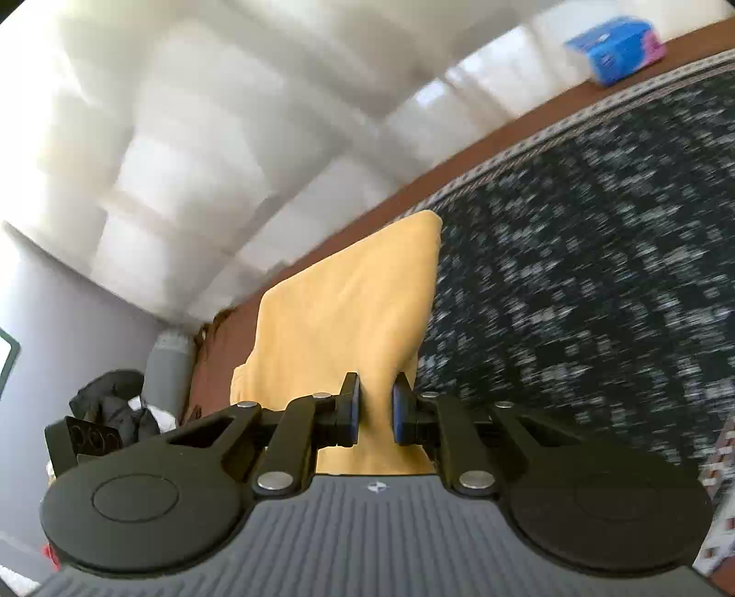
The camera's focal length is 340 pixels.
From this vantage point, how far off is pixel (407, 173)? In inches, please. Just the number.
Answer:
21.9
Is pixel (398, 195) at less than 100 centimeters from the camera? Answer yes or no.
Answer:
Yes.
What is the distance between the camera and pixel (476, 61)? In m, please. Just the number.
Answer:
0.361
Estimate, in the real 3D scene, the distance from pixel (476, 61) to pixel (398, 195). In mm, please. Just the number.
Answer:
280
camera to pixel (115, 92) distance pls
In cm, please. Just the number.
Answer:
41.4
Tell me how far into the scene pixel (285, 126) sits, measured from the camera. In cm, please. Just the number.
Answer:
51.3
